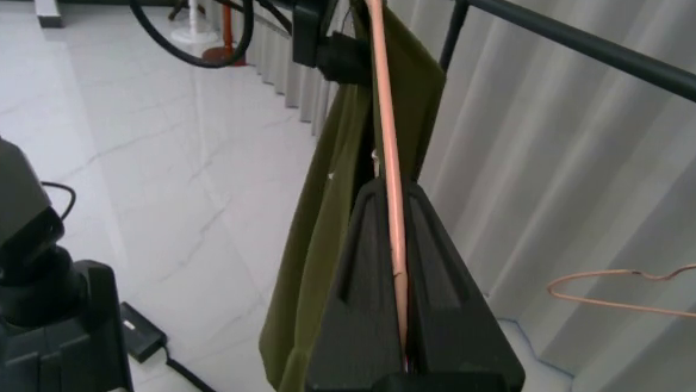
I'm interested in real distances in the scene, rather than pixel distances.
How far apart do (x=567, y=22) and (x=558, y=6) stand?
0.200 feet

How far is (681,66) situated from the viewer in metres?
0.864

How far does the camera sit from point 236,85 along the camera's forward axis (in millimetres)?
2686

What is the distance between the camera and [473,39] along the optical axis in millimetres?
1318

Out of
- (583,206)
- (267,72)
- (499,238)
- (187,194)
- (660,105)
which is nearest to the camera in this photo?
(660,105)

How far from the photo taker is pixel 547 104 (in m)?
1.164

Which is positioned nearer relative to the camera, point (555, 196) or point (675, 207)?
point (675, 207)

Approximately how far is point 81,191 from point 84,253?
0.379 m

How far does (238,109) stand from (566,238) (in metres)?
1.988

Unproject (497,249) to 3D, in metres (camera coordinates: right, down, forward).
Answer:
(0.588, 0.210, 1.480)

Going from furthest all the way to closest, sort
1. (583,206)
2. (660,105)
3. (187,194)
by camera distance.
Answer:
1. (187,194)
2. (583,206)
3. (660,105)

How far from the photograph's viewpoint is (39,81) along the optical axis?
2.364 m

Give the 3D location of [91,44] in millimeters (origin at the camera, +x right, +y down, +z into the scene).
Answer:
(-1943, -1147, 2894)

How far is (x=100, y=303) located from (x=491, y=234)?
1.301 meters

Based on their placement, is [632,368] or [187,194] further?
[187,194]

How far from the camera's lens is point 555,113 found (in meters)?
1.149

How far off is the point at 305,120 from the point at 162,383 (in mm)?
1721

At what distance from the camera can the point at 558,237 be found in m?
1.239

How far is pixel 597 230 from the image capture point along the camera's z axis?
45.01 inches

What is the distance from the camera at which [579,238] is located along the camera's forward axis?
1.198 metres

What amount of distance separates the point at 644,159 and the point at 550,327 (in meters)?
0.669

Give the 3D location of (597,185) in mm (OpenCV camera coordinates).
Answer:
(738, -32, 1101)

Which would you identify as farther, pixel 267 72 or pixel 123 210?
pixel 267 72
